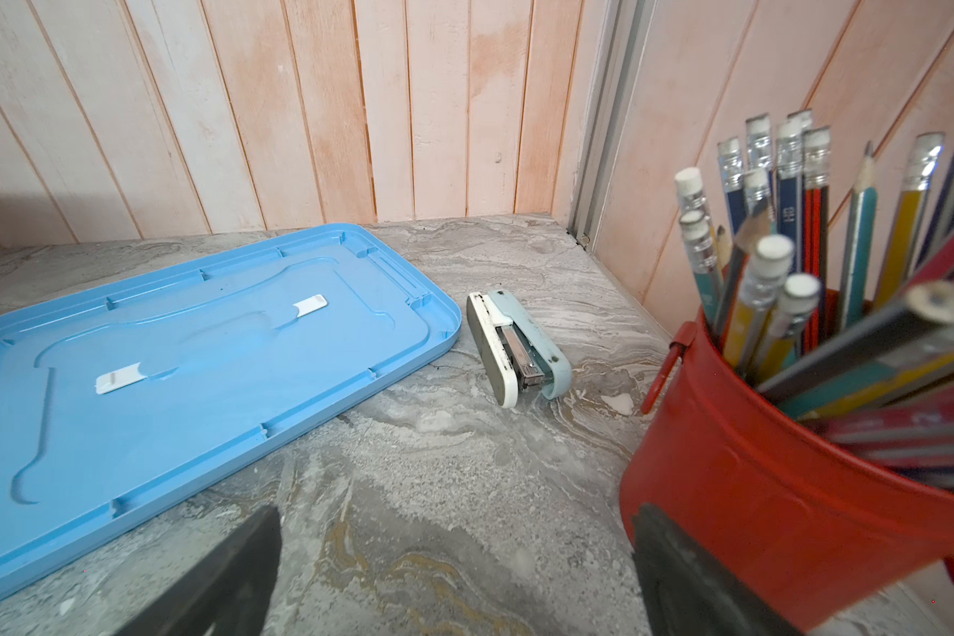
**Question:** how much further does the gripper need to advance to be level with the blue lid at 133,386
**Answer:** 14.9 centimeters

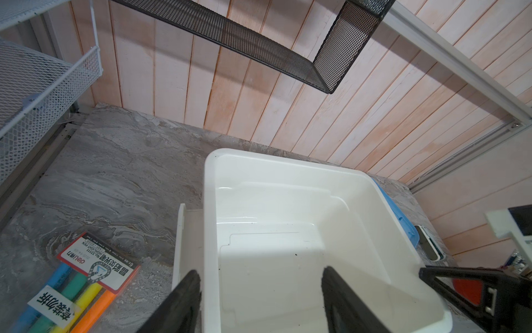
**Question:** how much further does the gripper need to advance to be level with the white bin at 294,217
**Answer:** 24.8 centimeters

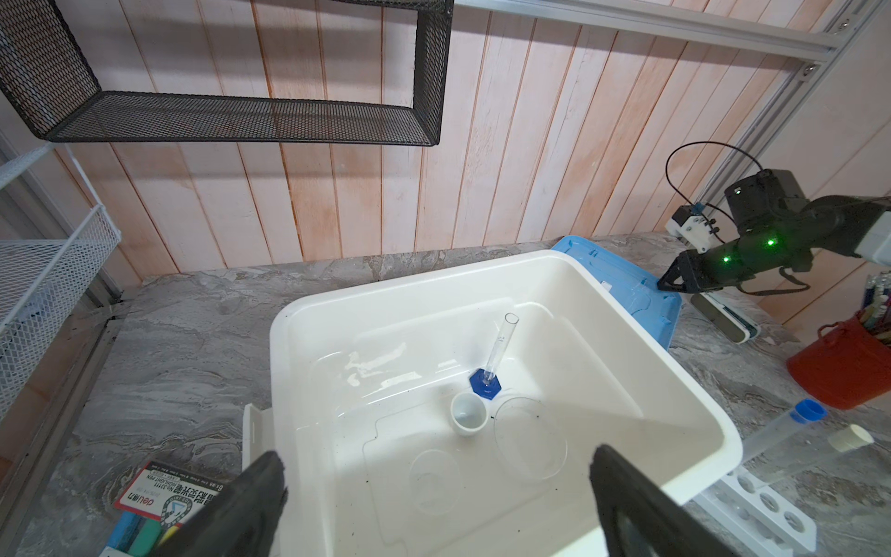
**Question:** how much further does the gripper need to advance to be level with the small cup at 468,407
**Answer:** 21.9 centimeters

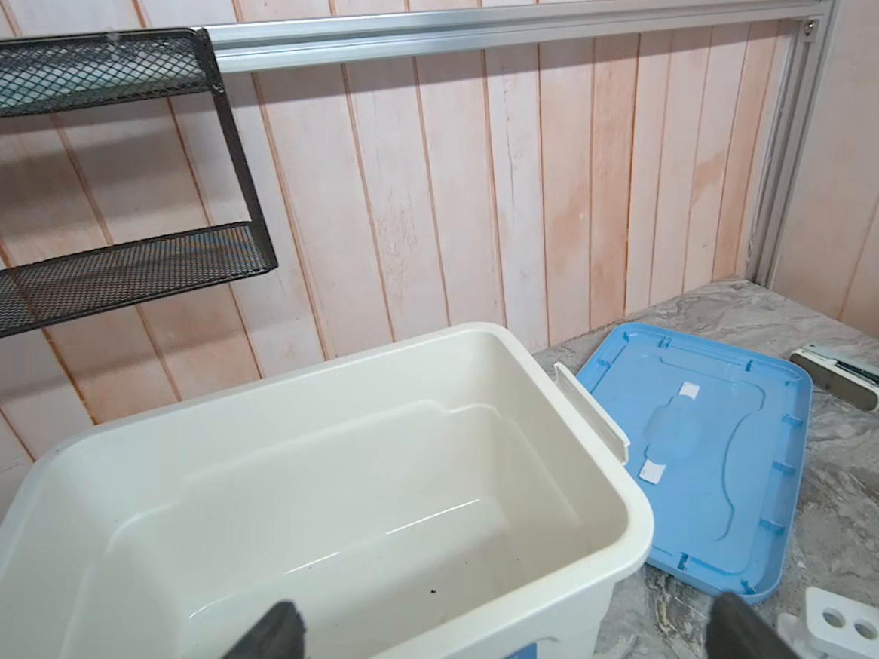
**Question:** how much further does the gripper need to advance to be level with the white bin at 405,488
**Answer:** 28.7 centimeters

